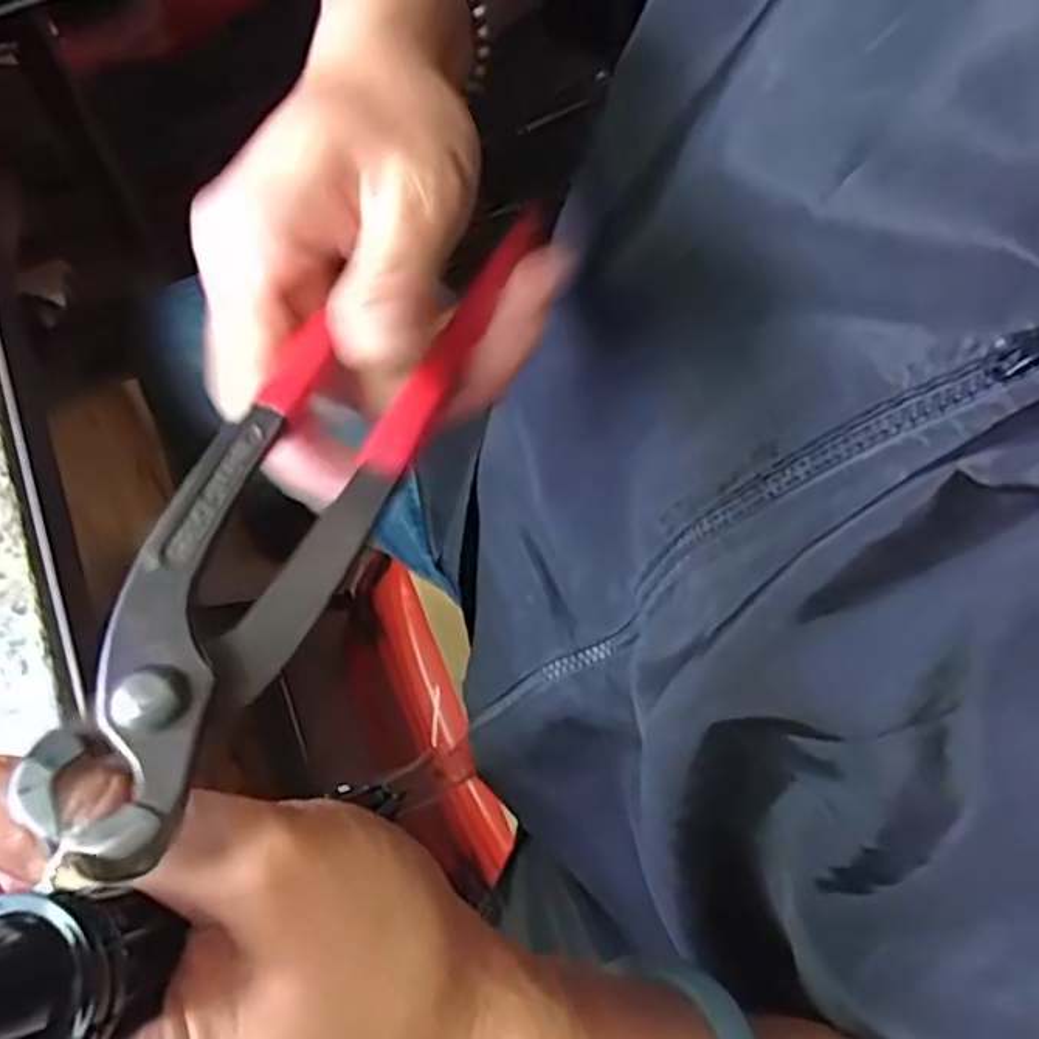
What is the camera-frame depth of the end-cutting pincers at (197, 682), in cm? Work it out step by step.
Edge pixels: (530, 208), (76, 889)
True size across the view: about 16.9 cm
Size in pixels = sqrt((530 - 76)^2 + (889 - 208)^2) = 818 px
Focal length: about 900 px
Depth = focal length * true size / size in pixels = 900 * 16.9 / 818 = 18.6 cm
